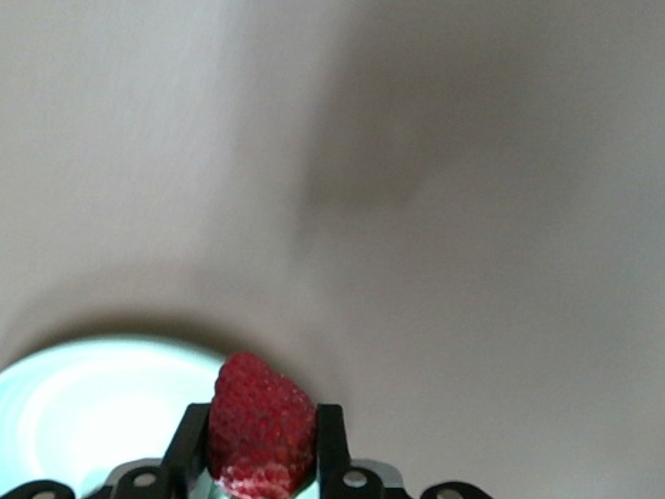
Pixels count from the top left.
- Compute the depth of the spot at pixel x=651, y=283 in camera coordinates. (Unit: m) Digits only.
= 0.274
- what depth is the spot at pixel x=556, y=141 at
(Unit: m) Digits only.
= 0.242
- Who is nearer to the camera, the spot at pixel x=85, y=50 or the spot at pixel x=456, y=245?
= spot at pixel x=85, y=50
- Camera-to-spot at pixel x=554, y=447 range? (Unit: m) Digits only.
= 0.317
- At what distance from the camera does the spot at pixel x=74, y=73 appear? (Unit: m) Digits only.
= 0.220
